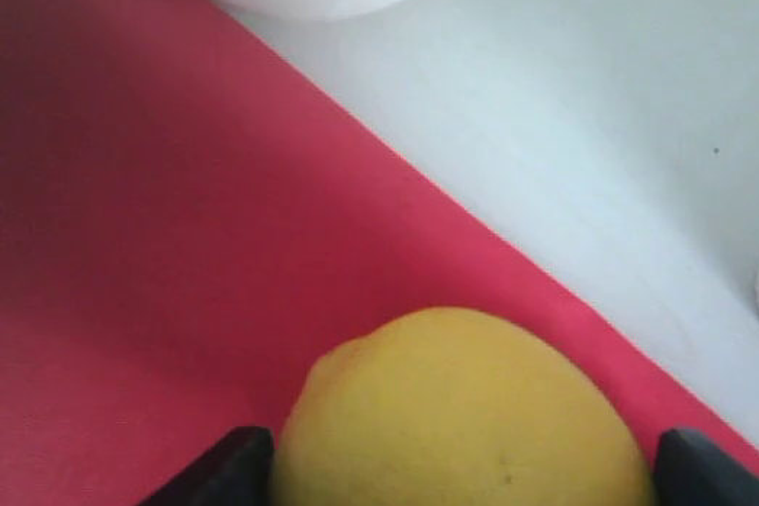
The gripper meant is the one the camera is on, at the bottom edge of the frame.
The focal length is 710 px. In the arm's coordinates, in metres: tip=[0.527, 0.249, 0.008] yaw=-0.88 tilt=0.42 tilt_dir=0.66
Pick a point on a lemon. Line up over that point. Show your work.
Lemon: at (462, 498)
Going straight down, the gripper lands at: (470, 481)
Gap right in the picture ≈ -0.002 m
Gap up in the picture ≈ 0.003 m
Picture right, in the arm's axes = (cos(yaw), sin(yaw)) = (cos(-0.88), sin(-0.88)) = (0.637, -0.771)
Picture up, in the arm's axes = (-sin(yaw), cos(yaw)) = (0.771, 0.637)
Move = gap right × picture right + gap up × picture up = -0.002 × (0.637, -0.771) + 0.003 × (0.771, 0.637) = (0.001, 0.003) m
New position = tip + move = (0.527, 0.249) + (0.001, 0.003) = (0.528, 0.252) m
Length of the move = √(0.001² + 0.003²) = 0.003 m
Lined up before the move (within 0.02 m)? 0.003 < 0.02, so yes
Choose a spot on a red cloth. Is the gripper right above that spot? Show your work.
Red cloth: at (208, 226)
Going straight down, the gripper lands at: (470, 481)
Gap right in the picture ≈ -0.053 m
Gap up in the picture ≈ 0.045 m
Picture right, in the arm's axes = (cos(yaw), sin(yaw)) = (cos(-0.88), sin(-0.88)) = (0.637, -0.771)
Picture up, in the arm's axes = (-sin(yaw), cos(yaw)) = (0.771, 0.637)
Move = gap right × picture right + gap up × picture up = -0.053 × (0.637, -0.771) + 0.045 × (0.771, 0.637) = (0.001, 0.070) m
New position = tip + move = (0.527, 0.249) + (0.001, 0.070) = (0.528, 0.319) m
Length of the move = √(0.001² + 0.070²) = 0.070 m
Lined up (within 0.02 m)? 0.070 ≥ 0.02, so no
